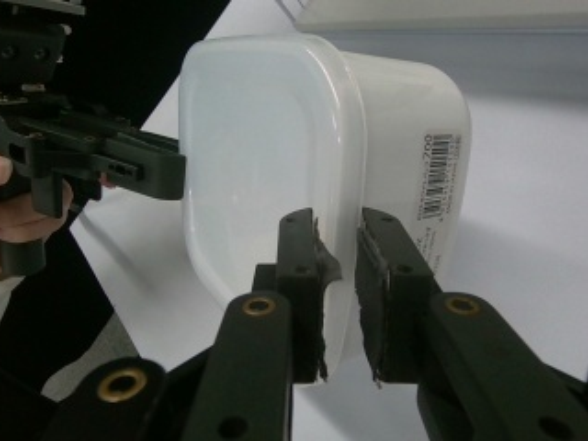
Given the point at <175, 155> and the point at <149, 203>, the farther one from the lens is the point at <149, 203>.
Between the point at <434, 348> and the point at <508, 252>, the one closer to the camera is the point at <434, 348>.
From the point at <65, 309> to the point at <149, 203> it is 108.8 centimetres.
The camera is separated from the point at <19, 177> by 21.8 centimetres.
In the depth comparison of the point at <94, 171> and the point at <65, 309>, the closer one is the point at <94, 171>.
